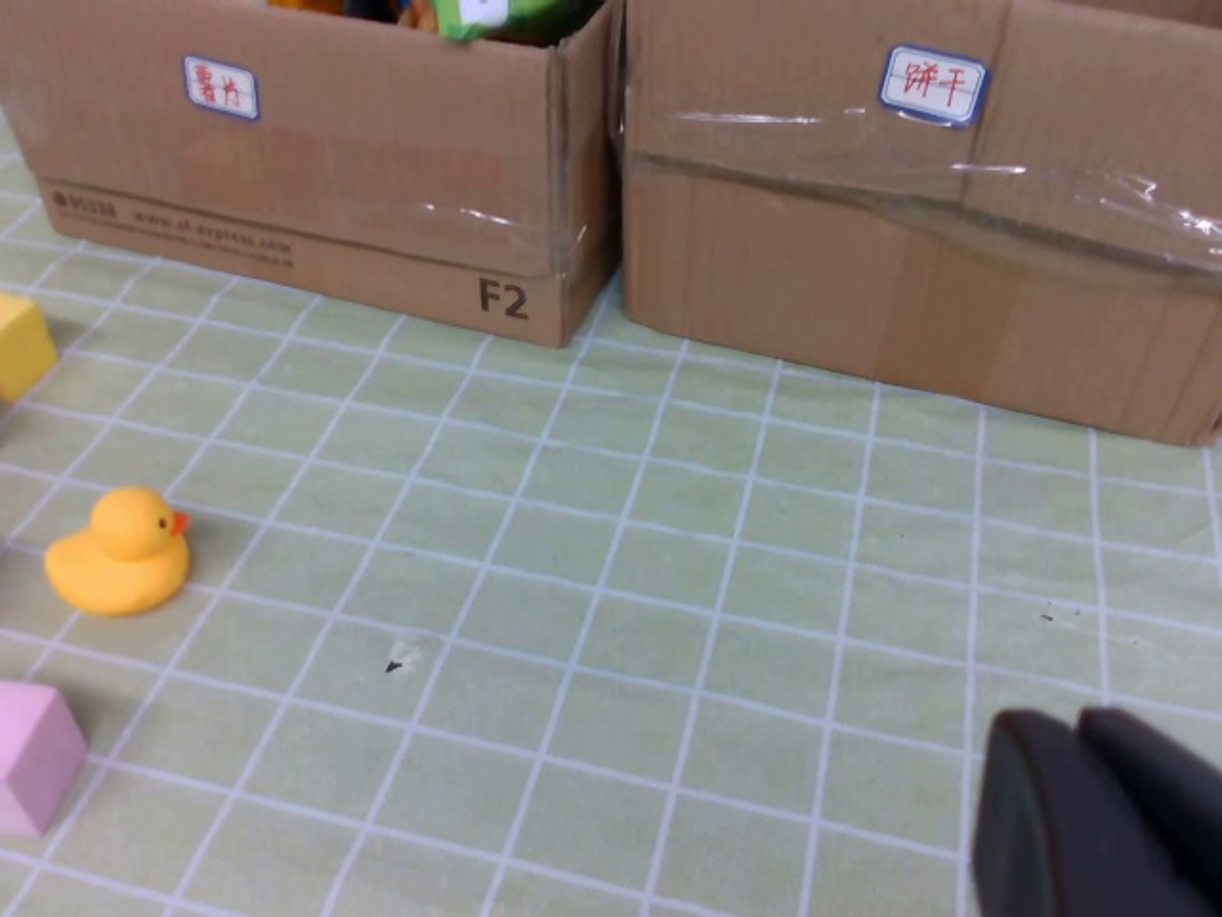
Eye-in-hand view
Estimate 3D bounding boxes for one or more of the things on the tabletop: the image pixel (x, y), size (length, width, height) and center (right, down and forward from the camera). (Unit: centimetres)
- yellow rubber duck: [132, 556], [5.1, 2.9, 4.1], [-18.6, 4.0, 44.0] cm

